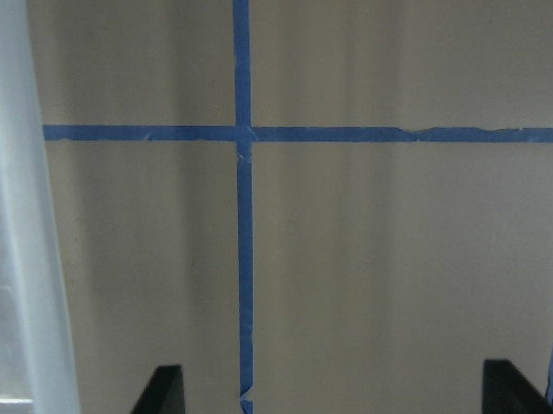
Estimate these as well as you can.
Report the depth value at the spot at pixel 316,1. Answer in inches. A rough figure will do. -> Roughly 12 in
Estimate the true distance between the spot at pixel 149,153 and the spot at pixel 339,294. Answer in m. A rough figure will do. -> Roughly 0.17 m
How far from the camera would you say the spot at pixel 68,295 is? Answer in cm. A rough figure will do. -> Roughly 35 cm
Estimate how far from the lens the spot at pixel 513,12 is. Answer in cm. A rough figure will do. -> Roughly 30 cm
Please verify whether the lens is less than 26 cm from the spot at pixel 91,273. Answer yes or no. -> No
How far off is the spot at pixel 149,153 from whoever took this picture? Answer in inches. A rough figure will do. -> Roughly 13 in
